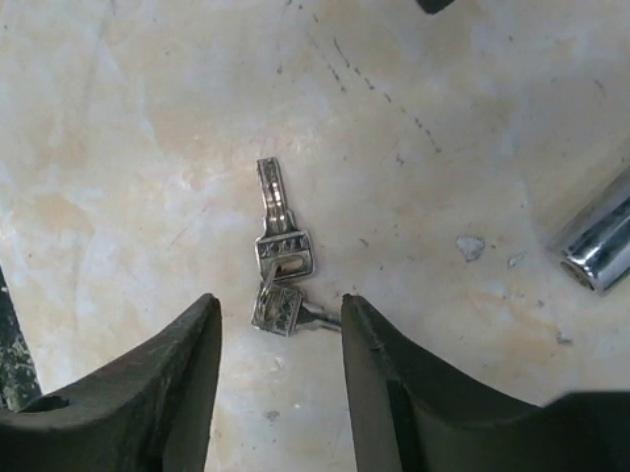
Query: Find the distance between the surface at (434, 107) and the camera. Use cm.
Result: about 16.3 centimetres
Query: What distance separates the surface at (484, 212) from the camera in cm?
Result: about 16.7 centimetres
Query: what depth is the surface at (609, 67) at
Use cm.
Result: about 15.7 centimetres
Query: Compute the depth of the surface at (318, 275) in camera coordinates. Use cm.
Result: about 17.5 centimetres
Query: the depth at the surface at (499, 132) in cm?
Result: about 16.3 centimetres
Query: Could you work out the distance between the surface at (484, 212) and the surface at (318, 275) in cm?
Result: about 5.7 centimetres
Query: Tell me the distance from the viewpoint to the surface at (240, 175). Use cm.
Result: about 17.2 centimetres
